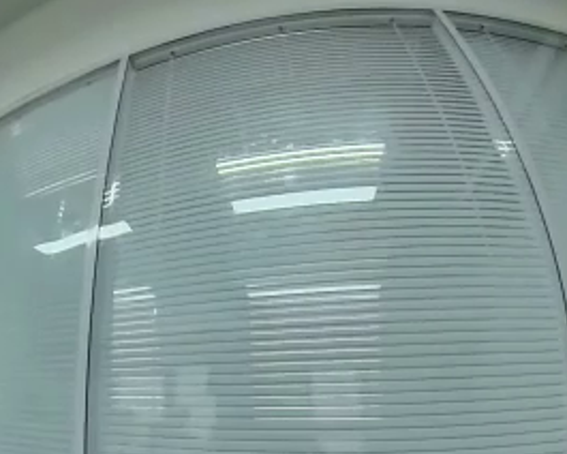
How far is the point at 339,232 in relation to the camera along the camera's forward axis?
2.051 feet

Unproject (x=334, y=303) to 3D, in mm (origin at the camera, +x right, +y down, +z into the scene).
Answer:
(92, 128, 563)

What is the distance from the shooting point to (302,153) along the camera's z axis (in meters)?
0.716

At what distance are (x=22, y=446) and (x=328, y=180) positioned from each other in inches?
35.13

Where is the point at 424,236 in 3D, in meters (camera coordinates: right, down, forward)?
(0.260, 0.008, 0.611)

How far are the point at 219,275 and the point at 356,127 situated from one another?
43.0 centimetres

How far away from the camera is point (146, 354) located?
0.540 meters

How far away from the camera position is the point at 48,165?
0.806 meters

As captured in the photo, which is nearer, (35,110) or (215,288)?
(215,288)

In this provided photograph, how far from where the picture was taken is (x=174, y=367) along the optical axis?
52.7 centimetres

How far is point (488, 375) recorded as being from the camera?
1.606 feet

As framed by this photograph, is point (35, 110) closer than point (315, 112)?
No

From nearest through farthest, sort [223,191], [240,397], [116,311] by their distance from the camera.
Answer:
[240,397], [116,311], [223,191]

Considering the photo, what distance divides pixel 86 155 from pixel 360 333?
79.4 centimetres

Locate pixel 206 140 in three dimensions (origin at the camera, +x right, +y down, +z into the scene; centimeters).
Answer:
(-16.8, -20.3, 76.0)

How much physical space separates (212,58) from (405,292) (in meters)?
0.768

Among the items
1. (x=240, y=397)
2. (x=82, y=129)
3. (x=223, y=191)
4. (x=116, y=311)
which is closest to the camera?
(x=240, y=397)

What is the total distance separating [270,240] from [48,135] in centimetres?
78.0

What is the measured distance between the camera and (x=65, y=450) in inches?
17.78

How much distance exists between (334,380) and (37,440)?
0.655m

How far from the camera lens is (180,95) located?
84.4cm

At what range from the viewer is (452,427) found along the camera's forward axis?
45.5 centimetres

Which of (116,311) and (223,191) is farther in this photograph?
(223,191)
